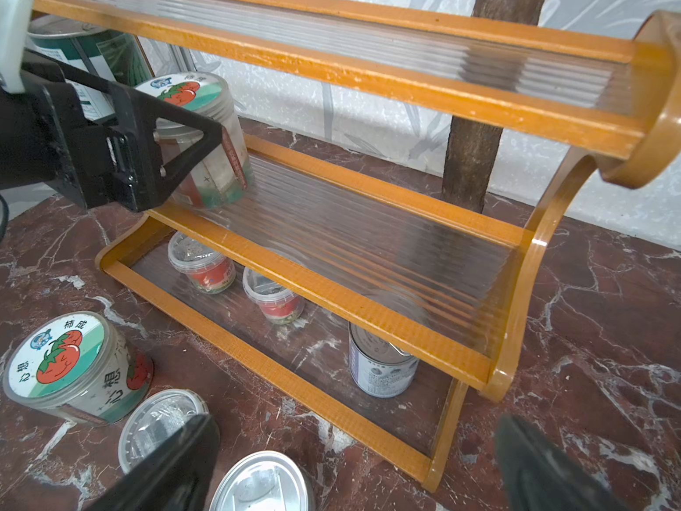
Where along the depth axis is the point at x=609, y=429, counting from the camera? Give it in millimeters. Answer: Approx. 295 mm
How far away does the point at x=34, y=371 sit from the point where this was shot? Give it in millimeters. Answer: Approx. 278 mm
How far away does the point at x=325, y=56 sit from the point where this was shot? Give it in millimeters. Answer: Approx. 151 mm
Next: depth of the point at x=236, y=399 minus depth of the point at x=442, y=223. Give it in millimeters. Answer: Approx. 65 mm
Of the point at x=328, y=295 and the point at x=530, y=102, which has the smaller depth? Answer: The point at x=530, y=102
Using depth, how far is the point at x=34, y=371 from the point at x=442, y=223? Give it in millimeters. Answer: Approx. 388 mm
